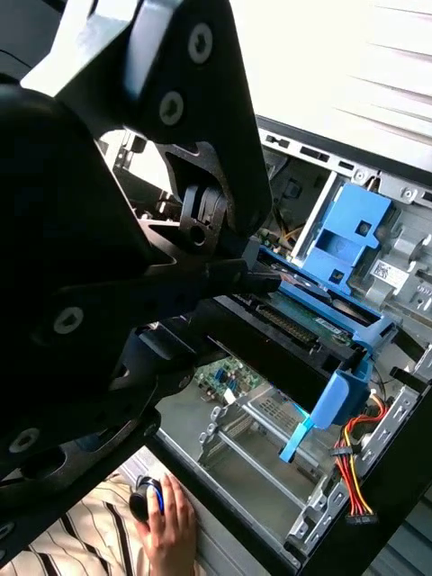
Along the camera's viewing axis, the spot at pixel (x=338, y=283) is twenty-eight centimetres out.
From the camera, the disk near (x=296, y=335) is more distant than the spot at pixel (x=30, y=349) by seven centimetres.
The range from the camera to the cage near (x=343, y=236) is twenty-eight centimetres.
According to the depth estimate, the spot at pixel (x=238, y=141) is nine centimetres from the camera.
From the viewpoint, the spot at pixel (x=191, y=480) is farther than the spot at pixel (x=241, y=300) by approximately twenty-two centimetres.
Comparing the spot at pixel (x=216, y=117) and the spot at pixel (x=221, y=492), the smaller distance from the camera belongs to the spot at pixel (x=216, y=117).
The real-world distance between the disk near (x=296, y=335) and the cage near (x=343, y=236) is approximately seventeen centimetres.
